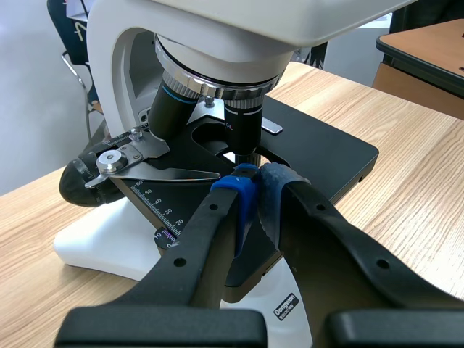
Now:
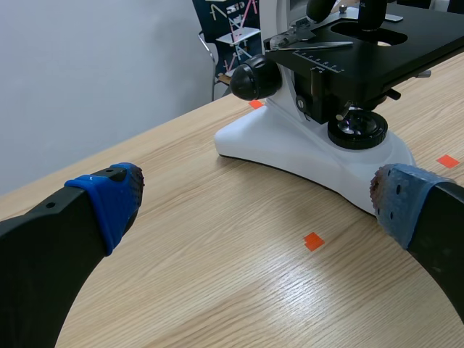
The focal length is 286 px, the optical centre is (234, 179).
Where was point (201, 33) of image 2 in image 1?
[66, 54]
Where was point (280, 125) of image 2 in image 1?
[144, 230]
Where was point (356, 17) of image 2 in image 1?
[224, 115]
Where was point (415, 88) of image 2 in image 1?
hidden
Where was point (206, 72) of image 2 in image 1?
[79, 97]
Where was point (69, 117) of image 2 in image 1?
out of view
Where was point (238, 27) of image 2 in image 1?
hidden
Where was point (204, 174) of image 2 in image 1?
[42, 297]
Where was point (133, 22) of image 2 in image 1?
out of view
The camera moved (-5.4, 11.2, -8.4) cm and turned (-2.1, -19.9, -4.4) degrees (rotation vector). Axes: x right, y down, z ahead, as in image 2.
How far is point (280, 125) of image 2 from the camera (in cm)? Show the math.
In image 1: (144, 230)
Lens distortion: small
Without the rotation = (144, 230) rotated by (2.1, 19.9, 4.4) degrees = (243, 214)
Parallax in y = 214 - 125 = 89 px
Pixels from centre = 214 - 179 = 35 px
Depth = (focal length * move down - pixels from centre * move ahead) / parallax = (286 * 11.2 - 35 * (-8.4)) / 89 = (3203.2 - (-294)) / 89 = 3497.2 / 89 = 39.3 cm
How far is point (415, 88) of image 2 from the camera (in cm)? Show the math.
In image 1: hidden, so can't triangulate
Estimated depth ~ 49.8 cm
